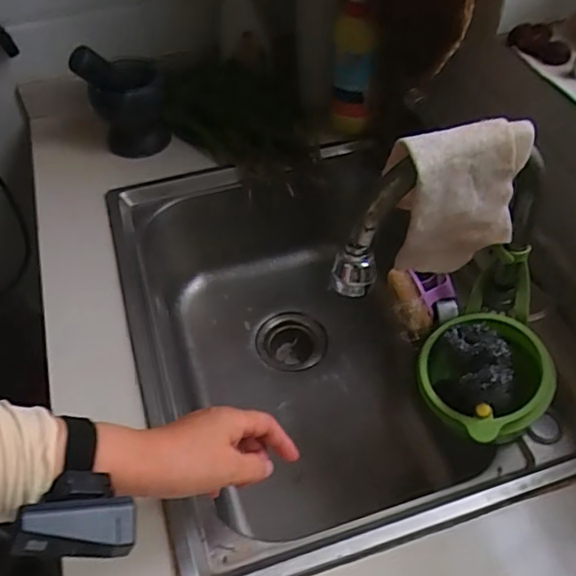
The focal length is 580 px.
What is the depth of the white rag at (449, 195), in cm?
49.3
